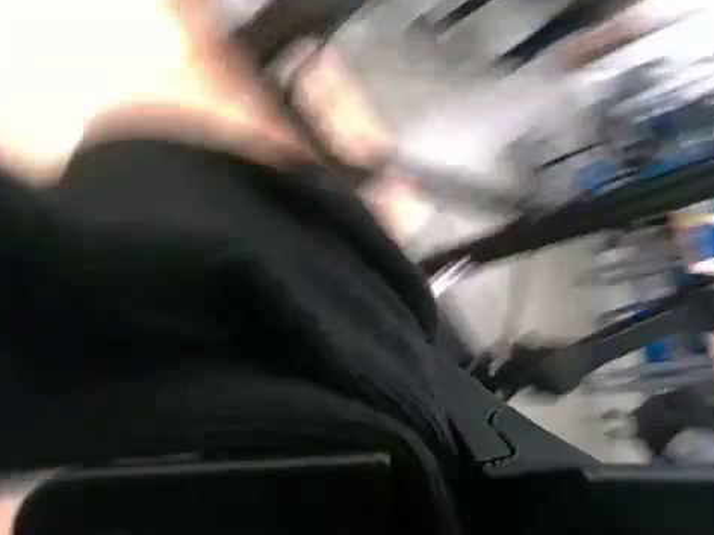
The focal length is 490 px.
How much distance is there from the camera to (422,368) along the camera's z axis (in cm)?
9.0

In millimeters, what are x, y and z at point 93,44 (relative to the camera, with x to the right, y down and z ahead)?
(-244, -206, 450)

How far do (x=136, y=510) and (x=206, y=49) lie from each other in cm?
61.1

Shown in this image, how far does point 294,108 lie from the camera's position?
2.143 ft

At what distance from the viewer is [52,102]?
404mm

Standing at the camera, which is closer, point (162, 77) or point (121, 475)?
point (121, 475)

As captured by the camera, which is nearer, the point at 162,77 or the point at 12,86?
the point at 12,86

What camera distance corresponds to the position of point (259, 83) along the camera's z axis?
0.615m

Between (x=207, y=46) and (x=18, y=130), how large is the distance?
0.842 ft

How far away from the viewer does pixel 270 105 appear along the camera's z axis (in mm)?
620

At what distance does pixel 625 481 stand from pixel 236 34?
0.650 meters

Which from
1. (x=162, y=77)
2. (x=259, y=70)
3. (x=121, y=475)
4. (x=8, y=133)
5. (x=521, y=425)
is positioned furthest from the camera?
(x=259, y=70)

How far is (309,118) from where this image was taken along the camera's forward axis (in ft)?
2.171

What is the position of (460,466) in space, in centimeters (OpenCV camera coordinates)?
(1.4, 2.6, 6.5)

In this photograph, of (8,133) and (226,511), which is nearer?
(226,511)

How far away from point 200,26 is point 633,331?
72.2 cm

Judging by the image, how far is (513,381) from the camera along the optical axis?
2.697ft

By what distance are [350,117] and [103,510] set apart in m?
0.753

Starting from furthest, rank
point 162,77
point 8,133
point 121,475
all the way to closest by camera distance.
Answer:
point 162,77 > point 8,133 > point 121,475

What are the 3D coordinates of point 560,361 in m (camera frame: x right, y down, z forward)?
(0.326, 0.152, 0.782)

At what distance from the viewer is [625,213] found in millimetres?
535

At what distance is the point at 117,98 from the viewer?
17.82 inches

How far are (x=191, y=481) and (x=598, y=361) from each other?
2.727ft
